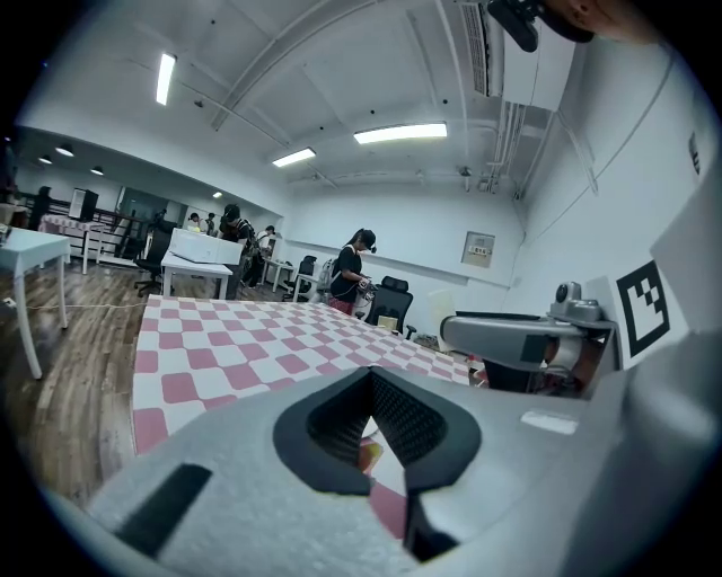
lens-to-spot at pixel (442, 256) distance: 269 cm.
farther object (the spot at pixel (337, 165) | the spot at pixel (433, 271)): The spot at pixel (337, 165).
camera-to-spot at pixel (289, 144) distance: 286 cm.
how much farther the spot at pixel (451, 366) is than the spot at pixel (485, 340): 54 cm.
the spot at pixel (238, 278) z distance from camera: 179 cm.
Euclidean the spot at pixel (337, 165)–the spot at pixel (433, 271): 301 cm.
